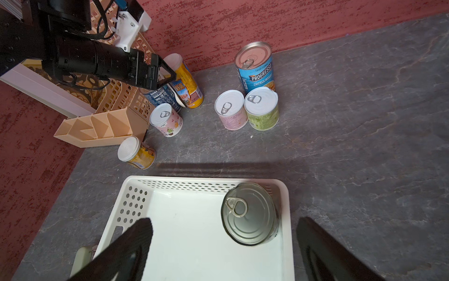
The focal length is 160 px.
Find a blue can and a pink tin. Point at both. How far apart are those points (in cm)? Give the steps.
Blue can: pixel (253, 57), depth ≈ 35.9 cm
Pink tin: pixel (229, 108), depth ≈ 37.7 cm
Offset across the image ≈ 11.7 cm
Depth offset = 37.7 − 35.9 = 1.8 cm
Distance = √(offset across the image² + depth offset²) = √(11.7² + 1.8²) = 11.8 cm
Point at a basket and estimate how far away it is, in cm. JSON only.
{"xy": [194, 252], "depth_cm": 31.0}
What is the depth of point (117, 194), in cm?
45.3
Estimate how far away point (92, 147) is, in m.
0.608
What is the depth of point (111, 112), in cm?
49.5
